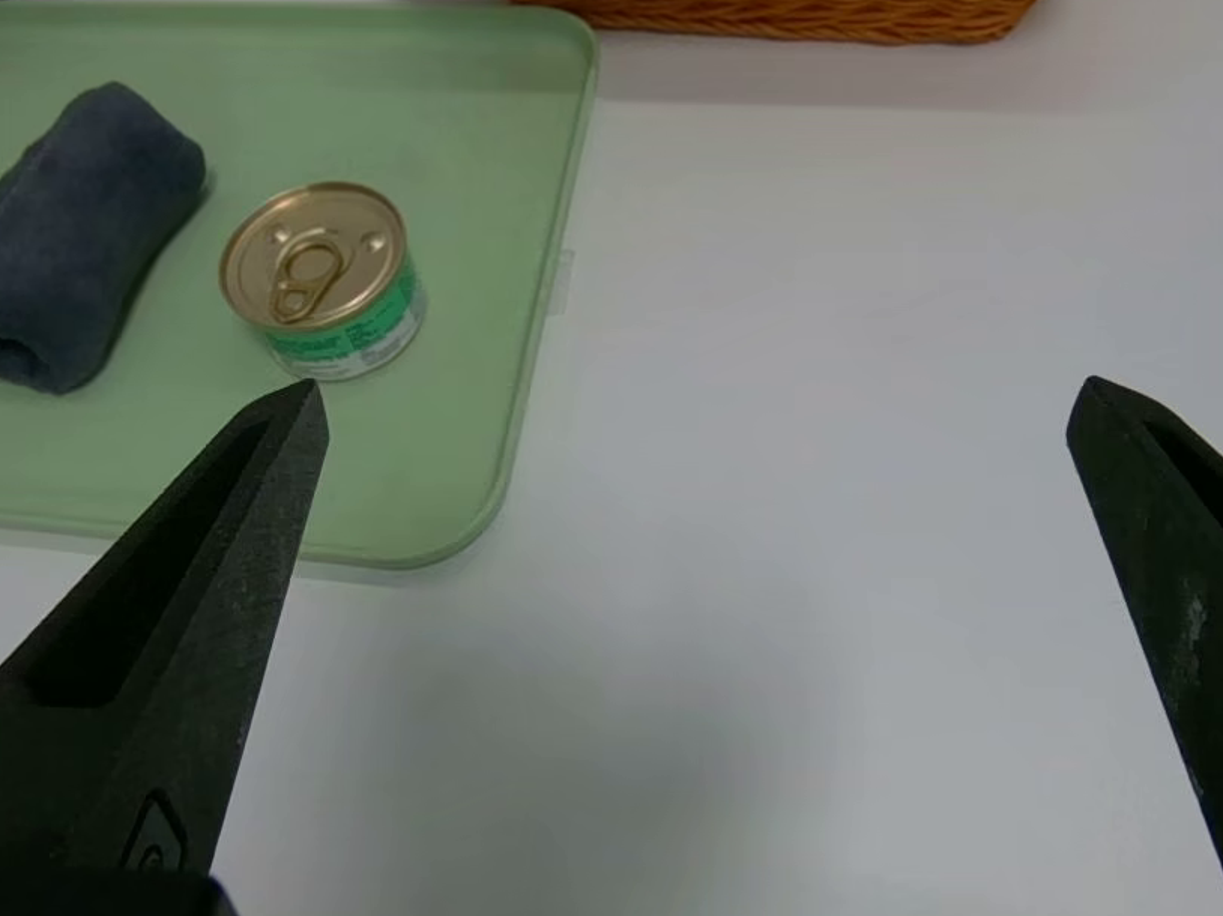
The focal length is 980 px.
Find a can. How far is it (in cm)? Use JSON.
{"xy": [323, 278], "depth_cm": 32.8}
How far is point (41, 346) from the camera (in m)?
0.34
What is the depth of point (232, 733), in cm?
9.0
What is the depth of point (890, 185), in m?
0.38
